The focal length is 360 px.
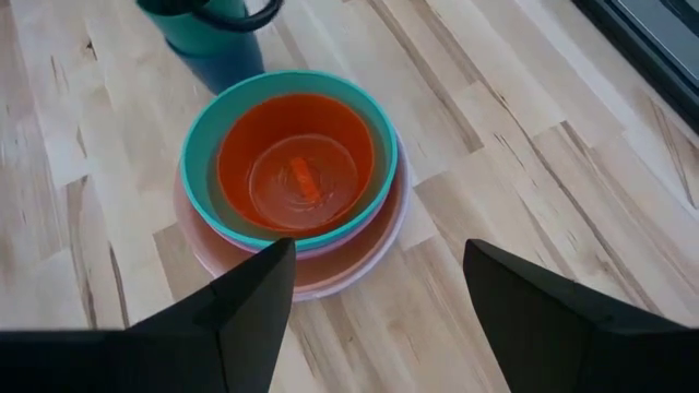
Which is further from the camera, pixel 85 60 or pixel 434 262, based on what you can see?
pixel 85 60

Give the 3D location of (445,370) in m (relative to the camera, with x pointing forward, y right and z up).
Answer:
(0.309, 0.085, -0.152)

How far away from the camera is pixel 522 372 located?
3.09 inches

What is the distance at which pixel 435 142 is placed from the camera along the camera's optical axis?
1.216 ft

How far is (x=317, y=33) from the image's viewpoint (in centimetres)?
42.6

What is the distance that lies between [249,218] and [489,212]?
0.741 ft

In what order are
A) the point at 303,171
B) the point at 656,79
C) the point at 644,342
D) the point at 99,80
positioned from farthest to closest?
the point at 99,80
the point at 656,79
the point at 303,171
the point at 644,342

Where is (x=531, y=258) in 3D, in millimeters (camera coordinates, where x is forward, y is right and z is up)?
(329, 171, -56)

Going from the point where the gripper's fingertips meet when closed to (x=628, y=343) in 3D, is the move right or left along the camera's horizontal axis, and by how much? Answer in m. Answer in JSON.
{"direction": "right", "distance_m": 0.032}

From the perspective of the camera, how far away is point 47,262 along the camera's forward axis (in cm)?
37.4

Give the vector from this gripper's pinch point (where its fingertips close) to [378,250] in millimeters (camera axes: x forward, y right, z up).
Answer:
(140, 11, -19)

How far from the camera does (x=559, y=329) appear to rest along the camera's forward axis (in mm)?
66

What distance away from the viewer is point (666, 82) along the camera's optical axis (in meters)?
0.356

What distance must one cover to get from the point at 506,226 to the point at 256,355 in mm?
316

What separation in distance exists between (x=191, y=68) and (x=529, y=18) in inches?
14.62

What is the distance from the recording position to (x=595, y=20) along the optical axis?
1.280 feet

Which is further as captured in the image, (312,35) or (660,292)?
(312,35)

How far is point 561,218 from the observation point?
0.337m

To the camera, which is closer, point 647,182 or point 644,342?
point 644,342

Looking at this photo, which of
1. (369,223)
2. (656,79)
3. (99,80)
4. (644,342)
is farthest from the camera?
(99,80)

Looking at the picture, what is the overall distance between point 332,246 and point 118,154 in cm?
31.4

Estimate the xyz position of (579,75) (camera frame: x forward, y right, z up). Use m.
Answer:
(0.377, 0.248, 0.131)

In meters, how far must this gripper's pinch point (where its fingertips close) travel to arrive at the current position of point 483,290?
0.030

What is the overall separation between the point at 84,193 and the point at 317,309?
0.293m

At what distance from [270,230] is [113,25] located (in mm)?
415

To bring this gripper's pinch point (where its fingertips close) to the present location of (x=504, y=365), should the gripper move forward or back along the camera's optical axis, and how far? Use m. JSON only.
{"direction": "back", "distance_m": 0.023}

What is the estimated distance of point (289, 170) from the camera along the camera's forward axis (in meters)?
0.310
